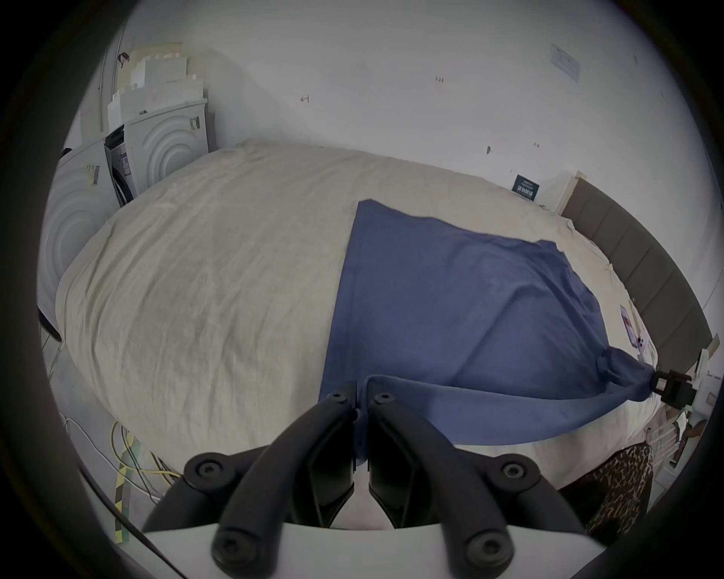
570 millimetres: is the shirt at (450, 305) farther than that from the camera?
No.
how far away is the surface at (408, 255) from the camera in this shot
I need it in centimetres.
33.4 centimetres.
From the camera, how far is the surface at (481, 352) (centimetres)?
23.0 centimetres.
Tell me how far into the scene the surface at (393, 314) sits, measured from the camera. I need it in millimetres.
253 millimetres.
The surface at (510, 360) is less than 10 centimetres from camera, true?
No.
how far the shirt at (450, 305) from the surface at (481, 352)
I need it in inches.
3.0 inches.
